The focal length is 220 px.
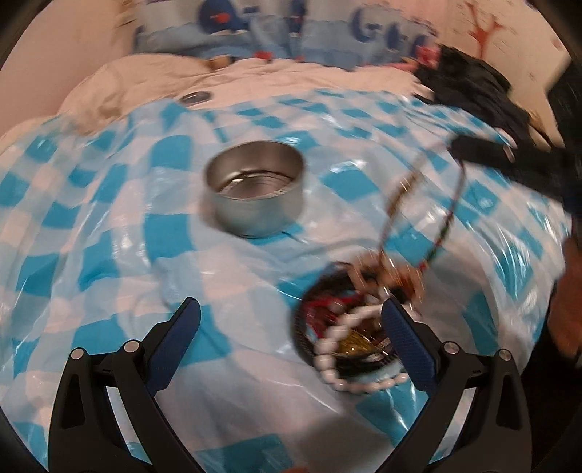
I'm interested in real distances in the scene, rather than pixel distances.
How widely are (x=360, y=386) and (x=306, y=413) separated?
3.7 cm

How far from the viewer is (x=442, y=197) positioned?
24.0 cm

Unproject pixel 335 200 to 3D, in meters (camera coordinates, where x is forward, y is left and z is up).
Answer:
(0.235, -0.049, 0.039)

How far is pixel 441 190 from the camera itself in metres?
0.253

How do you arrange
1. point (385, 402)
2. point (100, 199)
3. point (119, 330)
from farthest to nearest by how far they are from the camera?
1. point (100, 199)
2. point (119, 330)
3. point (385, 402)

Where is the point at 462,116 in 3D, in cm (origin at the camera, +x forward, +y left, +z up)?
(53.1, -61.9, 43.0)

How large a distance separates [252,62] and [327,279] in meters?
0.983

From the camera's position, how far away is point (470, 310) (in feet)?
0.448

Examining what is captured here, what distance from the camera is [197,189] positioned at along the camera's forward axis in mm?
230

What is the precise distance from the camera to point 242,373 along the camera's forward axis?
0.108 metres

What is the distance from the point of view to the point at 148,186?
0.203 metres

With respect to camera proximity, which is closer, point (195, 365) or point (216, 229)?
point (195, 365)

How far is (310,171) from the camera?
27.0 cm

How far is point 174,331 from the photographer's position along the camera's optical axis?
80 mm

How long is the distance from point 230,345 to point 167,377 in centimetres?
5.7

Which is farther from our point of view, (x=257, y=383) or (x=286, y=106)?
(x=286, y=106)

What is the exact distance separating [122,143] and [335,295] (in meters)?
0.386
